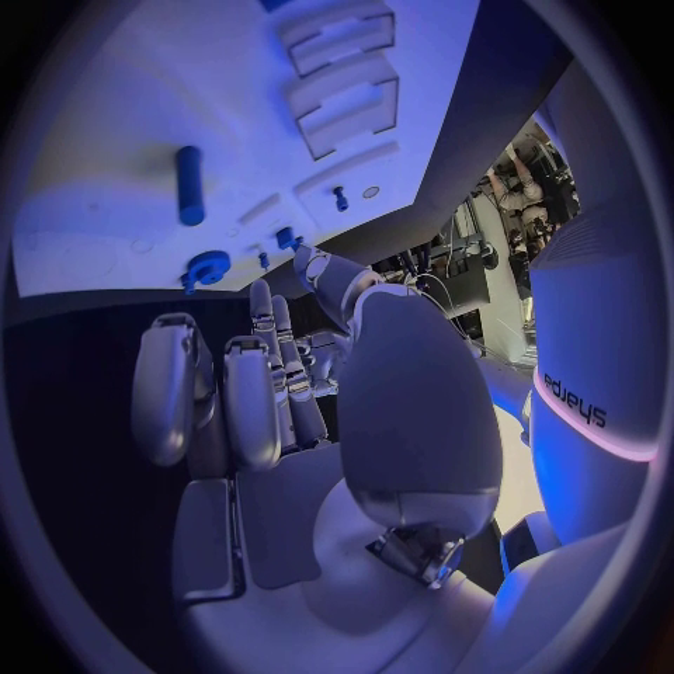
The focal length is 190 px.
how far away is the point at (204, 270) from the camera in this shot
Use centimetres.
Its depth is about 21 centimetres.
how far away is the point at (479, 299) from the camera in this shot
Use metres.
The point at (479, 299) sits about 1.24 metres away.
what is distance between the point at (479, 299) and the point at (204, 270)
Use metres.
My estimate is 1.72 metres.
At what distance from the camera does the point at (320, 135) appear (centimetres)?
The point at (320, 135) sits about 10 centimetres away.
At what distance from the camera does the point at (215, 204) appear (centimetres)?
It's roughly 14 centimetres from the lens.
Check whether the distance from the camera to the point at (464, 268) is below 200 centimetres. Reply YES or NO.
YES.
